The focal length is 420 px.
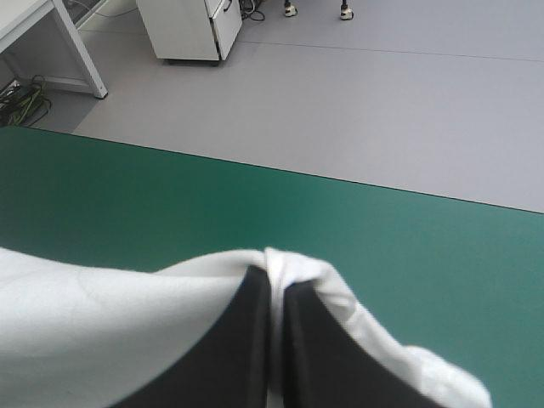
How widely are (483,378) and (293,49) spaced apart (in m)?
1.876

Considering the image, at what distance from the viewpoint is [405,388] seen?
6.5cm

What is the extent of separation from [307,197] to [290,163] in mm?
938

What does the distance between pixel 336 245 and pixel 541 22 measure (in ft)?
6.672

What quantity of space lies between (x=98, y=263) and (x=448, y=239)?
51.7cm

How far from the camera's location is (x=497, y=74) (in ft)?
5.919

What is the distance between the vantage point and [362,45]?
81.49 inches

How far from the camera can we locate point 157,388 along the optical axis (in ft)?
0.208

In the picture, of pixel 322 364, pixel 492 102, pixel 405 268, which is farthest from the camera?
pixel 492 102

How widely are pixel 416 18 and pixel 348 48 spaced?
1.402ft

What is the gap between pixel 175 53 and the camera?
2168 mm

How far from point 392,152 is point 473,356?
3.770ft

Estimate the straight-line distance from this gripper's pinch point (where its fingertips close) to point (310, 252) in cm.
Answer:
49.7

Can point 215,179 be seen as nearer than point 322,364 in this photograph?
No

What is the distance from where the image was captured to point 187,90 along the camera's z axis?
2010 millimetres

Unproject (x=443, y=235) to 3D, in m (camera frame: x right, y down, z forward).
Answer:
(0.248, 0.075, 0.608)

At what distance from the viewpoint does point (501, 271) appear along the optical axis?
56.2 cm

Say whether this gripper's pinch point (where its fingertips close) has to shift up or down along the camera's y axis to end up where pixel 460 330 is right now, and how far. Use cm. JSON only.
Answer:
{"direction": "down", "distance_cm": 14.7}

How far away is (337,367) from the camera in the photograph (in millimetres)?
71

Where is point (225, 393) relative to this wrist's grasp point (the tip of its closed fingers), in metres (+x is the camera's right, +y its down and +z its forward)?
(-0.008, -0.001, -0.060)

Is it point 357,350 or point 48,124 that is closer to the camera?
point 357,350

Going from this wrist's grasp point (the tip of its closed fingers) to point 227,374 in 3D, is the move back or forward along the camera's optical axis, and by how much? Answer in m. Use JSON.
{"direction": "back", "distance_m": 0.054}

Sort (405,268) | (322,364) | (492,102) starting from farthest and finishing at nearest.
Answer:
(492,102)
(405,268)
(322,364)

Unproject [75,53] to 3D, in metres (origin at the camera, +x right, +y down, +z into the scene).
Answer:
(-0.936, -0.626, 2.026)

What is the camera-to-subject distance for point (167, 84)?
2.065 m

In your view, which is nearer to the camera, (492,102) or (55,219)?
(55,219)

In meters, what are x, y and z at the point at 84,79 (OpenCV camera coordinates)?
(-0.949, -0.533, 2.156)
